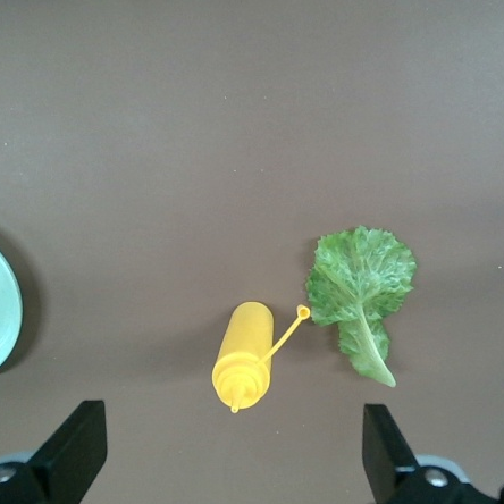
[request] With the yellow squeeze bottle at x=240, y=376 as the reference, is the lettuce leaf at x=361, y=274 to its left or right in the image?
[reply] right
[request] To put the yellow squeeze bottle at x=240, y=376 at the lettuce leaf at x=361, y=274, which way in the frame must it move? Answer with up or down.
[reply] up
